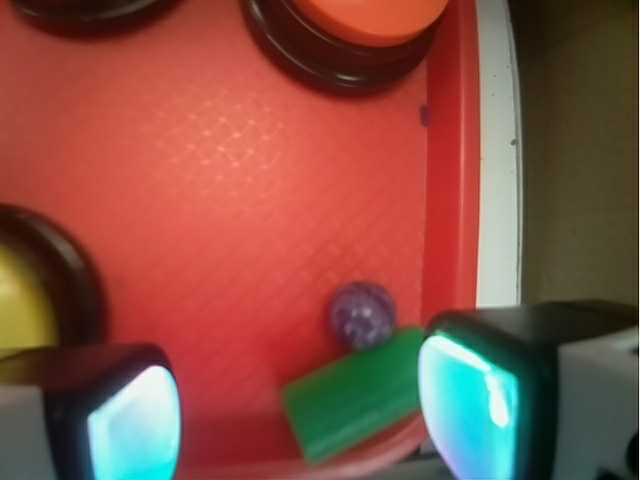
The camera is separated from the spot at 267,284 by 5 in.
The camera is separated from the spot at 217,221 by 5 in.
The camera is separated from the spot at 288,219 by 6 in.
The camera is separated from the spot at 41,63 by 5 in.
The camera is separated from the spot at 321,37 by 5 in.
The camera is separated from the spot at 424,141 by 6 in.
